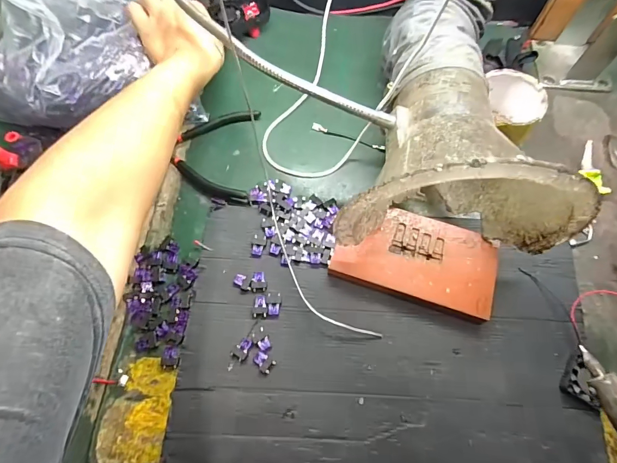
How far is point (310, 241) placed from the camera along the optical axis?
41.5 centimetres

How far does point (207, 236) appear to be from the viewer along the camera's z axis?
422 millimetres

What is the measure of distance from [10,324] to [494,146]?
31.9cm

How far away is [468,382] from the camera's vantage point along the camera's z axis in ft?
1.188

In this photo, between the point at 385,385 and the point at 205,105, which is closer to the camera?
the point at 385,385

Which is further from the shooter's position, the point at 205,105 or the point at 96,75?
the point at 205,105

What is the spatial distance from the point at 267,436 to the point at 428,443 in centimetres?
15.1

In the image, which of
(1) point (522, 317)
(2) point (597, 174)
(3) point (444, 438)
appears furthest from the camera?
(2) point (597, 174)

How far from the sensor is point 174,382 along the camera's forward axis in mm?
372

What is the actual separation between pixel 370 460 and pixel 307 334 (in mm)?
126

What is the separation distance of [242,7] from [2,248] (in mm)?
446

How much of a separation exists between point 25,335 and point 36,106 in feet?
1.179

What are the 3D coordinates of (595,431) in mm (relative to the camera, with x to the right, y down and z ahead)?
(263, 182, 326)

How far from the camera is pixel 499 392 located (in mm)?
358

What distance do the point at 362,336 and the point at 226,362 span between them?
0.452 ft

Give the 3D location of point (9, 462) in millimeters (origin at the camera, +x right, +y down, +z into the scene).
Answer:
(-117, 91, 155)

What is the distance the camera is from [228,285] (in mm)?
403

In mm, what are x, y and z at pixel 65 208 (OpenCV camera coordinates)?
(-154, -15, 244)

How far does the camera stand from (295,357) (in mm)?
376

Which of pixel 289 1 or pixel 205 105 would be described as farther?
pixel 289 1

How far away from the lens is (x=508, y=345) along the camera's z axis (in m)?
0.372

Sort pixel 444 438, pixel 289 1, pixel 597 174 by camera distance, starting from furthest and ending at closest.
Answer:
pixel 289 1 > pixel 597 174 > pixel 444 438

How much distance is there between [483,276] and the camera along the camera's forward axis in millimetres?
376
